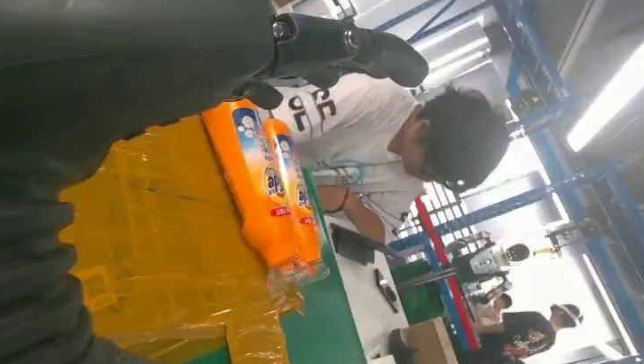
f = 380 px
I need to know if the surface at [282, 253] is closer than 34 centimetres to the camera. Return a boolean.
False

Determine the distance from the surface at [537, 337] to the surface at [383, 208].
~180.0 centimetres

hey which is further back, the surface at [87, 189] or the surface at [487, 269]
The surface at [487, 269]

